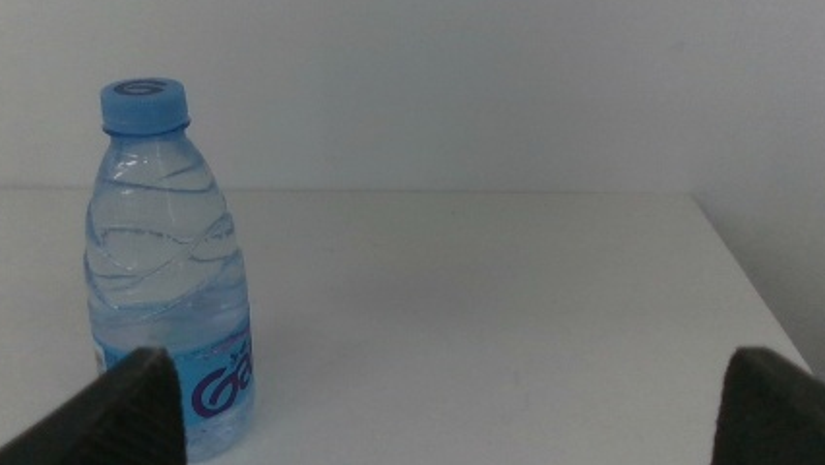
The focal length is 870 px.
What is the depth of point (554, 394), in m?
0.43
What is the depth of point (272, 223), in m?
0.60
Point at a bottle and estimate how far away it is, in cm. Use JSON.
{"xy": [165, 266], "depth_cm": 34.3}
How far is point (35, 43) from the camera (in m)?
0.60
